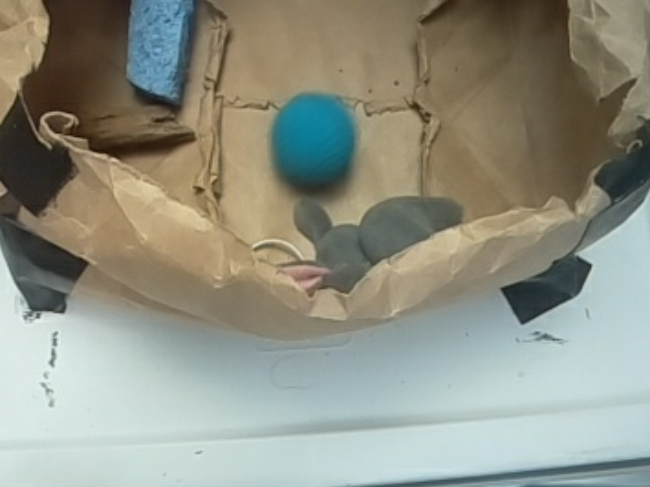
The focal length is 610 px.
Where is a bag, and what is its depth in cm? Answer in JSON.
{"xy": [162, 249], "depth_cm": 17.3}
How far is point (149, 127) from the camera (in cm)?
28.6
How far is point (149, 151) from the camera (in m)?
0.298
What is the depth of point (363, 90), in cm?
30.3
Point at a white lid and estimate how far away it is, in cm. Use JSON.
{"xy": [235, 398], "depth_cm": 29.1}
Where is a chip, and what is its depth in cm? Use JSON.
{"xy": [125, 123], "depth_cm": 28.5}
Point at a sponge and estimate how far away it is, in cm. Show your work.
Location: (163, 21)
Edge pixels: (128, 21), (192, 28)
Size in pixels = sqrt((192 - 128)^2 + (28 - 21)^2) = 64 px
Real size: about 3.0 cm
Distance from the camera = focal length * real size / size in pixels = 610 * 3.0 / 64 = 28.6 cm
